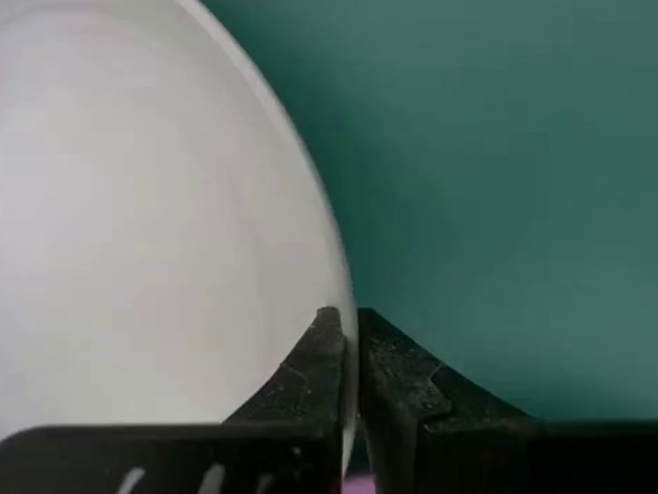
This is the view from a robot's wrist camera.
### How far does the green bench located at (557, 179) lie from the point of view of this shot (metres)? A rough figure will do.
Around 0.11 metres.

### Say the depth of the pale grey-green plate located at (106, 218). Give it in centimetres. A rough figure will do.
Around 14 centimetres.

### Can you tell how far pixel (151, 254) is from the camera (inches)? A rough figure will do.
Around 6 inches.

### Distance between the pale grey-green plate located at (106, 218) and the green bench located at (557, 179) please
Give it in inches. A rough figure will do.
Around 5 inches.

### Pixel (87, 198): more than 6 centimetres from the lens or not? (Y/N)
Y.

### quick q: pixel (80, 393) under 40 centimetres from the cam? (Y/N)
Y.

